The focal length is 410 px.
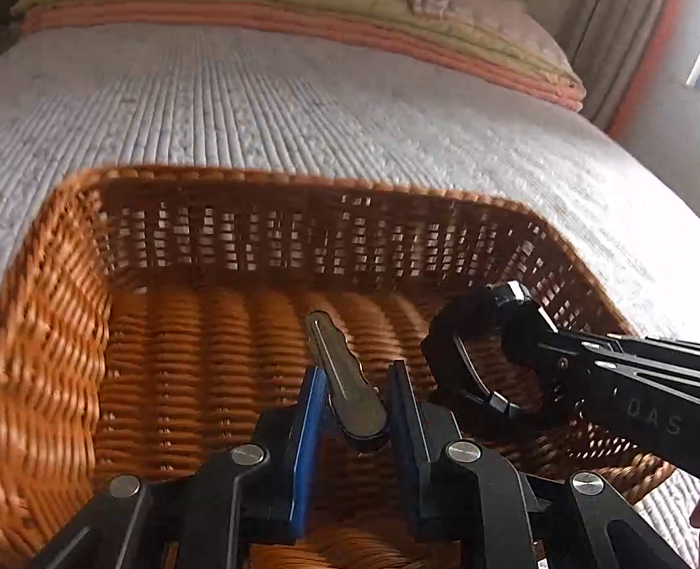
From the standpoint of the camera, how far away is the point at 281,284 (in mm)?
219

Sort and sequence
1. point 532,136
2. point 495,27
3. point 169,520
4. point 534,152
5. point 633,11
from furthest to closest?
point 633,11 → point 495,27 → point 532,136 → point 534,152 → point 169,520

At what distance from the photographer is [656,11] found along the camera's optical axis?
115.1 cm

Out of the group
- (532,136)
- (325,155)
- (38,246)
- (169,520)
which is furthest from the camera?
(532,136)

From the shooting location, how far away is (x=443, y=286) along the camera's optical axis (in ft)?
0.835

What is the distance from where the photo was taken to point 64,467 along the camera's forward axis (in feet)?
0.351

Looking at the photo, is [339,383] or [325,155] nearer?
[339,383]

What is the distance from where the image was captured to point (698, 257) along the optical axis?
560 millimetres

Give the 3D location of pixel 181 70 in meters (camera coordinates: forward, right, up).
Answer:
(0.470, -0.234, 0.293)

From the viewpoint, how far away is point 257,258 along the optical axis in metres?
0.209

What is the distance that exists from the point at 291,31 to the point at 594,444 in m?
0.967

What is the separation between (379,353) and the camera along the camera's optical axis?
0.197 meters

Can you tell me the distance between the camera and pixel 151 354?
16.6 centimetres

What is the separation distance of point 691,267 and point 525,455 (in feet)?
1.962

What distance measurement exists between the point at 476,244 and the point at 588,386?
0.149 meters

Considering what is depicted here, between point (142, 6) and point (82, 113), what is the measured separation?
572mm

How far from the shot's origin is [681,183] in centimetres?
129.5

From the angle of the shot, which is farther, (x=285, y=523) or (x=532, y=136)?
(x=532, y=136)

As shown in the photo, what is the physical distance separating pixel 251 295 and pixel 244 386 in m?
0.058

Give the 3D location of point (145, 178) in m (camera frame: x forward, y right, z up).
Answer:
(0.171, -0.098, 0.050)

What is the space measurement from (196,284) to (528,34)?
4.465 ft

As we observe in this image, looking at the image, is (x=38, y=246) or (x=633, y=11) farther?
(x=633, y=11)

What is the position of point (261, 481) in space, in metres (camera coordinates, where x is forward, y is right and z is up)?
(0.073, -0.018, -0.039)
